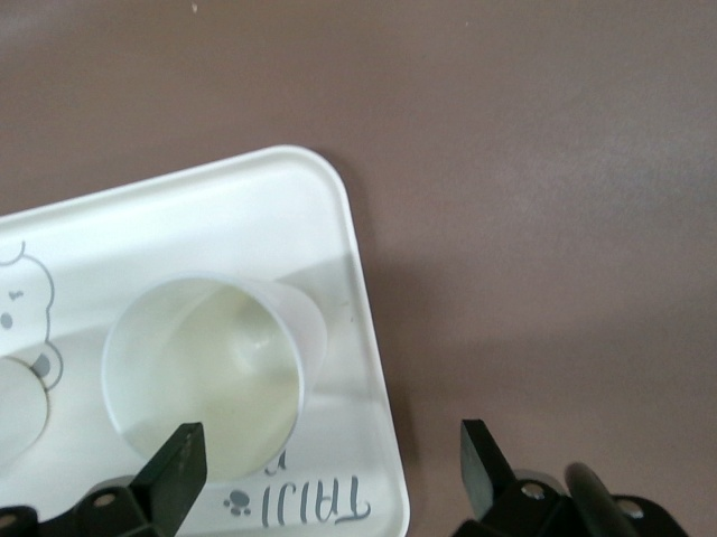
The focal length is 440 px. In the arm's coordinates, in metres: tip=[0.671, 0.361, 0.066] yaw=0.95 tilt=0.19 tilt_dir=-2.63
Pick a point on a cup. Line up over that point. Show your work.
Cup: pixel (220, 351)
Going straight down, the gripper lands at: (360, 379)
Offset right in the picture ≈ -0.077 m
Offset up in the picture ≈ 0.013 m
Picture right, in the arm's axes = (cos(yaw), sin(yaw)) = (cos(0.95), sin(0.95)) = (0.582, 0.813)
Picture up, in the arm's axes = (-sin(yaw), cos(yaw)) = (-0.813, 0.582)
Move = offset right * picture right + offset up * picture up = -0.077 * (0.582, 0.813) + 0.013 * (-0.813, 0.582) = (-0.055, -0.055) m
New position = tip + move = (0.671, 0.361) + (-0.055, -0.055) = (0.616, 0.306) m
Distance to move = sqrt((-0.055)^2 + (-0.055)^2) = 0.078 m
Lined up before moving (within 0.02 m)? 0.078 >= 0.02, so no
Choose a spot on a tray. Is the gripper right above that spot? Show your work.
Tray: pixel (262, 213)
Going straight down, the gripper lands at: (360, 379)
Offset right in the picture ≈ -0.052 m
Offset up in the picture ≈ 0.088 m
Picture right, in the arm's axes = (cos(yaw), sin(yaw)) = (cos(0.95), sin(0.95)) = (0.582, 0.813)
Picture up, in the arm's axes = (-sin(yaw), cos(yaw)) = (-0.813, 0.582)
Move = offset right * picture right + offset up * picture up = -0.052 * (0.582, 0.813) + 0.088 * (-0.813, 0.582) = (-0.102, 0.009) m
New position = tip + move = (0.671, 0.361) + (-0.102, 0.009) = (0.569, 0.370) m
Distance to move = sqrt((-0.102)^2 + 0.009^2) = 0.102 m
Lined up (within 0.02 m)? 0.102 >= 0.02, so no
